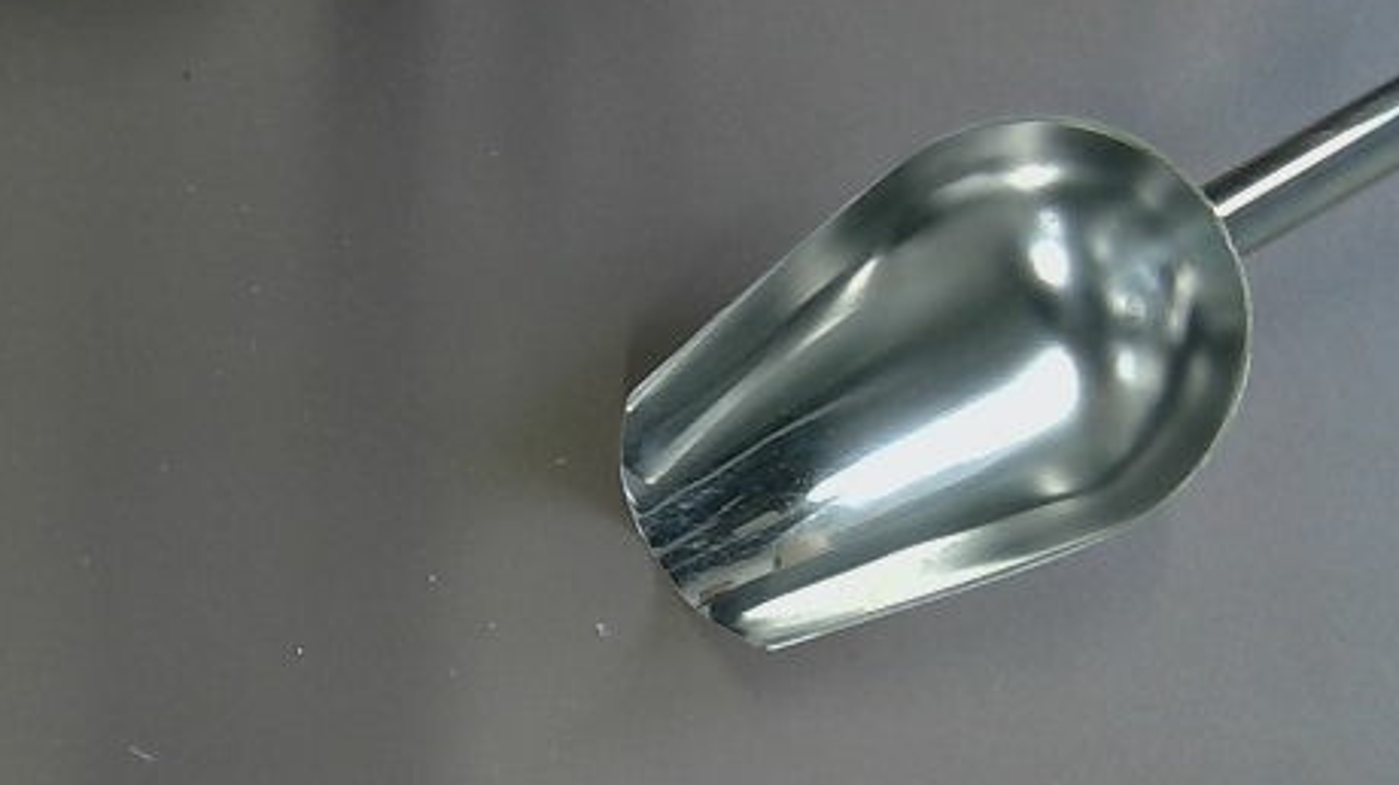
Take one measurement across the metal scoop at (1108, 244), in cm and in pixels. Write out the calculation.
Physical span ≈ 8.1 cm
Opposite edges: (1013, 122), (1233, 406)
Span in pixels = √((1233 − 1013)² + (406 − 122)²) = 359 px
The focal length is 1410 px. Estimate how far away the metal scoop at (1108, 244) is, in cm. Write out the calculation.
Depth = focal length × physical span / span in pixels = 1410 × 8.1 / 359 = 31.8 cm
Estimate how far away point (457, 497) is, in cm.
35.2
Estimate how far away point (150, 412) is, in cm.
34.9
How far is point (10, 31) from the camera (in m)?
0.35
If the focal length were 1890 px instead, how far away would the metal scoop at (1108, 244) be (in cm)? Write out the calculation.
Depth = focal length × physical span / span in pixels = 1890 × 8.1 / 359 = 42.6 cm
